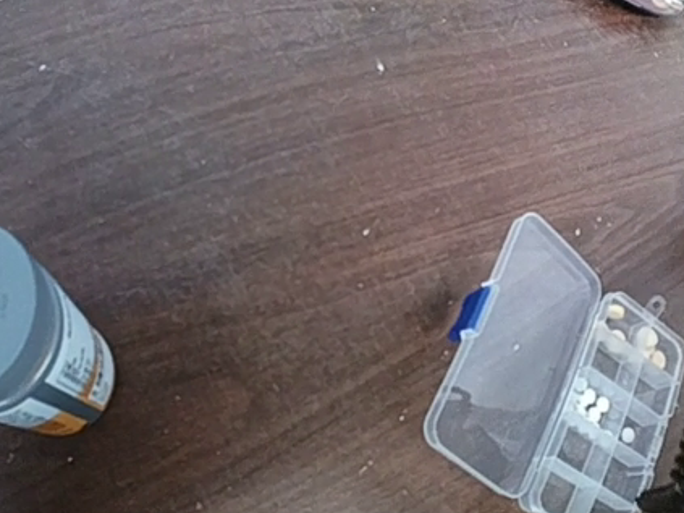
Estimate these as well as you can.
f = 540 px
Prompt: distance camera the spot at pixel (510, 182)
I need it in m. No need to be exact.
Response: 0.30m

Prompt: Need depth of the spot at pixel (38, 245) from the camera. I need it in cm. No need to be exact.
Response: 24cm

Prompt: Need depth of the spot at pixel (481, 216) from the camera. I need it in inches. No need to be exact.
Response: 11in

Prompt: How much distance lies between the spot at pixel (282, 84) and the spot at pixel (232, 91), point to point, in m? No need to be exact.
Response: 0.03m

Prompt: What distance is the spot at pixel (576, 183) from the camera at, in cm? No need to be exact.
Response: 32cm

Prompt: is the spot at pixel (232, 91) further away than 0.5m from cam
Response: no

